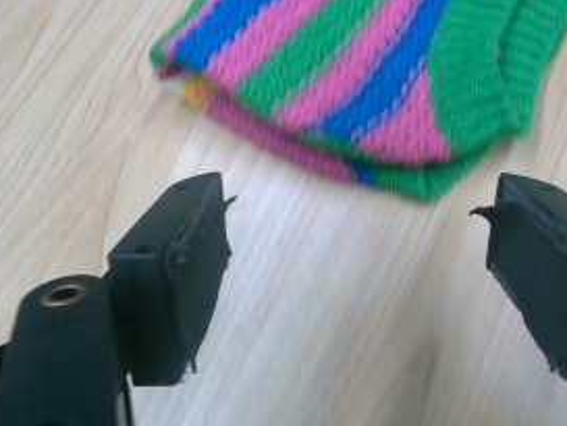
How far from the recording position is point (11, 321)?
16.9 centimetres

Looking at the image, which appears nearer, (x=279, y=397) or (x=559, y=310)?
(x=559, y=310)

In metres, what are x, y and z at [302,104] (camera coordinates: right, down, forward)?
(0.007, -0.036, 0.149)

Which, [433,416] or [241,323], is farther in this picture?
[241,323]

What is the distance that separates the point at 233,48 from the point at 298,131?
0.038m

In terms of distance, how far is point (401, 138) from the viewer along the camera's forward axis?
13.9cm

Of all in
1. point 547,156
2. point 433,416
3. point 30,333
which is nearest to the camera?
point 30,333

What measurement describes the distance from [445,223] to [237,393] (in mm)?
83

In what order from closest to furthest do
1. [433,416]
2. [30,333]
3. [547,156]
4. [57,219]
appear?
[30,333], [433,416], [547,156], [57,219]

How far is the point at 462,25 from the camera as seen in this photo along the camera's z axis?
0.150m

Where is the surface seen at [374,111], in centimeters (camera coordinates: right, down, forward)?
(3.0, -3.3, 14.3)

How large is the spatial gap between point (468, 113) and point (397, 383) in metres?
0.086

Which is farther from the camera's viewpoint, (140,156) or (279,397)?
(140,156)

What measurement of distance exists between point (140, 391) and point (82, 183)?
0.087m

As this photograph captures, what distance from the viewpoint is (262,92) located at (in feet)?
0.499

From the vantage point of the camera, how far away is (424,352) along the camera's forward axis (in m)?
0.127

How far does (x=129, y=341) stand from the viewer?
7.9 cm

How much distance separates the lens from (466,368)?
12.2 cm

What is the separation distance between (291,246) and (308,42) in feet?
0.232

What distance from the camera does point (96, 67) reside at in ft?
0.697

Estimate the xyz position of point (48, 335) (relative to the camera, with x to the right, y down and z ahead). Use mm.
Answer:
(-32, 17, 65)

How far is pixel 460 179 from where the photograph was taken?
0.476 ft

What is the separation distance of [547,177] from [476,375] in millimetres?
67
